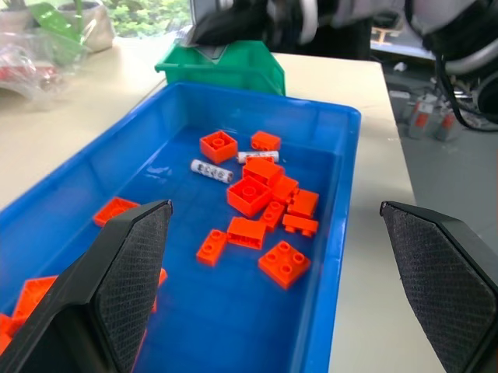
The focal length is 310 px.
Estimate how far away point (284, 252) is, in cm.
24.0
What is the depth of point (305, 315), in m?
0.212
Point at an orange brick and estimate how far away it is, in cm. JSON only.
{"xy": [282, 263], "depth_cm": 23.4}
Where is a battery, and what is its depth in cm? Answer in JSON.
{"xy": [201, 167], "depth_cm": 32.8}
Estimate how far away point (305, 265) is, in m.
0.231
